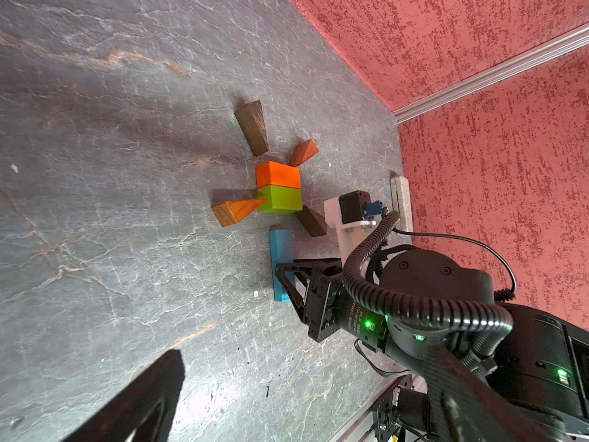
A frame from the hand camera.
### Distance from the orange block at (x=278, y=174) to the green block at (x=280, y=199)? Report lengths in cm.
Approximately 3.1cm.

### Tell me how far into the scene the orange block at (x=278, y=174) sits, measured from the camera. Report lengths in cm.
Approximately 33.5cm.

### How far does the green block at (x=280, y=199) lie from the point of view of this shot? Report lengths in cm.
Approximately 33.1cm.

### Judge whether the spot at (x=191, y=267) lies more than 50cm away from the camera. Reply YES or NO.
NO.

